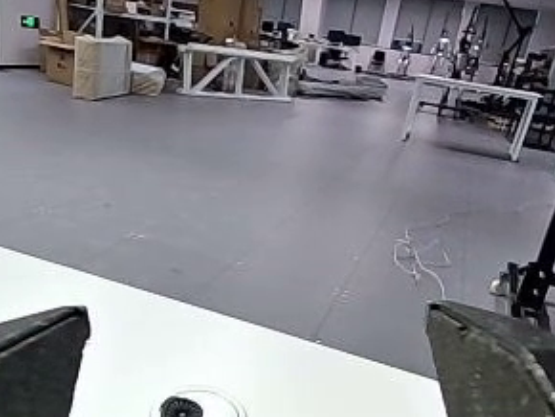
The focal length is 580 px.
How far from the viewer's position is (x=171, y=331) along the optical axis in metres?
0.437

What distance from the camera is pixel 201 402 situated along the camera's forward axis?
35.9 centimetres

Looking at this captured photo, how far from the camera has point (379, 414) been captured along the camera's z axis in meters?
0.380

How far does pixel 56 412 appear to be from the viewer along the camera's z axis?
8.5cm

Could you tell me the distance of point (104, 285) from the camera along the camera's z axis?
493 mm

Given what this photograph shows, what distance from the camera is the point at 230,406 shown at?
36.0cm

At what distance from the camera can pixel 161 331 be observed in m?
0.435

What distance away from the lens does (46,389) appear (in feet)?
0.266

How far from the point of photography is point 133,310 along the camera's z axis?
0.457 meters
